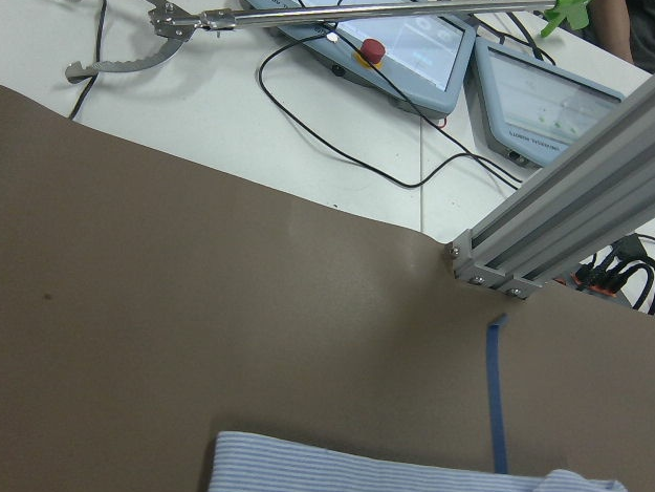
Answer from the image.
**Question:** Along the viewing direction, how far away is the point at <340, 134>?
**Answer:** 21.6 in.

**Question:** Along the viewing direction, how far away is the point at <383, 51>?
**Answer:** 22.8 in.

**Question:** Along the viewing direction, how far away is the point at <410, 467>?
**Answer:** 10.6 in.

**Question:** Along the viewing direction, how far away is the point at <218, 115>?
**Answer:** 19.5 in.

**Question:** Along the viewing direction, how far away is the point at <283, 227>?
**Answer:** 13.0 in.

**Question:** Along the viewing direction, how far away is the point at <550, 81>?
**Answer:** 29.6 in.

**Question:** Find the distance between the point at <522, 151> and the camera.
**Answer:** 24.7 in.

